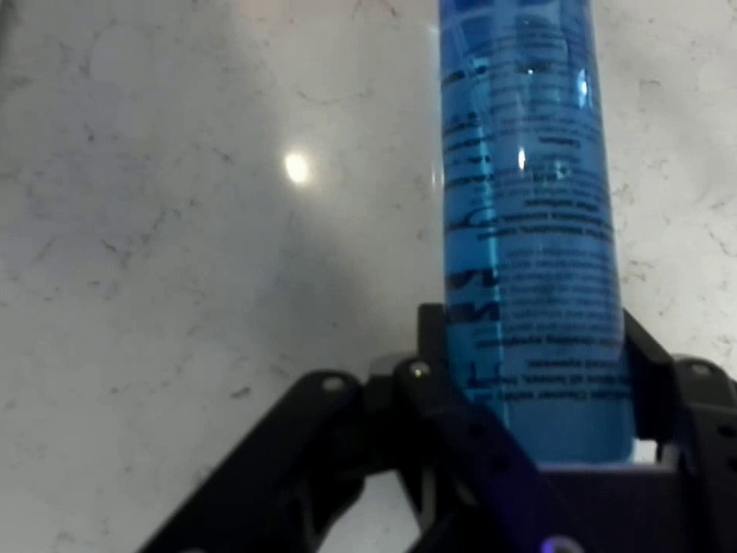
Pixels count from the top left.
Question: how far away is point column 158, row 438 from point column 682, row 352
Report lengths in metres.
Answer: 0.159 m or so.

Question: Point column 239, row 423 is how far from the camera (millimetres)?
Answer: I'd estimate 169 mm.

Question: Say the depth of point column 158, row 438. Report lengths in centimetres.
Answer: Point column 158, row 438 sits about 16.9 cm away.

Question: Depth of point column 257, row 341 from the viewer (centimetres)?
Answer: It's 17.4 cm away.

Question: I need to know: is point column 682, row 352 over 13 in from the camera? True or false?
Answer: false

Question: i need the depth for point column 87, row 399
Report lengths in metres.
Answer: About 0.173 m from the camera.

